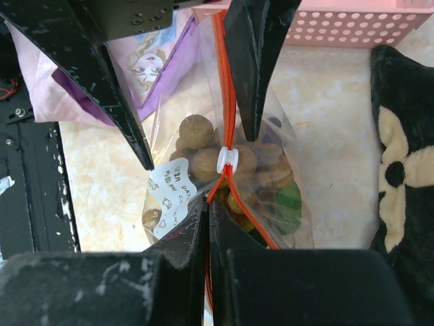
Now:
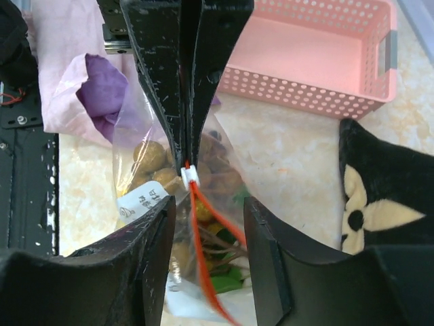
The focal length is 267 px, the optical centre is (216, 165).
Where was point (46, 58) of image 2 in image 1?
[21, 40]
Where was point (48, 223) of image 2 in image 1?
[64, 213]
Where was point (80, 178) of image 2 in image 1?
[85, 163]
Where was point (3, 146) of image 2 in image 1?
[9, 142]
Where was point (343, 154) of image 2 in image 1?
[376, 93]
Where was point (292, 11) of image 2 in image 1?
out of view
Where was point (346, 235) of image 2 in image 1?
[384, 192]
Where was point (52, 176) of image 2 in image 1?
[59, 166]
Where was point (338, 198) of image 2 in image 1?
[372, 148]
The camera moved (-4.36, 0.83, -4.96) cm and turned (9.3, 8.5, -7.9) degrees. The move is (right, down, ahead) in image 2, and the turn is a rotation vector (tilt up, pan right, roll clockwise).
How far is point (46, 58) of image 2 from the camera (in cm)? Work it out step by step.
In image 1: (21, 40)
Lens distortion: small
With the camera's turn undone = (21, 40) rotated by (-9.3, -8.5, 7.9) degrees = (-11, 49)
Disparity in x = -11 − 46 = -57 px
Pixels from centre = -11 − 216 = -227 px
Depth = (focal length × move right − pixels from centre × move ahead) ÷ disparity = (267 × (-4.36) − (-227) × (-4.96)) ÷ (-57) = (-1164.12 − 1125.92) ÷ (-57) = -2290.04 ÷ (-57) = 40.2 cm
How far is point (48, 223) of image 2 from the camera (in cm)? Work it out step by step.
In image 1: (64, 213)
Lens distortion: small
With the camera's turn undone = (64, 213) rotated by (-9.3, -8.5, 7.9) degrees = (-11, 239)
Disparity in x = -11 − 48 = -59 px
Pixels from centre = -11 − 216 = -227 px
Depth = (focal length × move right − pixels from centre × move ahead) ÷ disparity = (267 × (-4.36) − (-227) × (-4.96)) ÷ (-59) = (-1164.12 − 1125.92) ÷ (-59) = -2290.04 ÷ (-59) = 38.8 cm
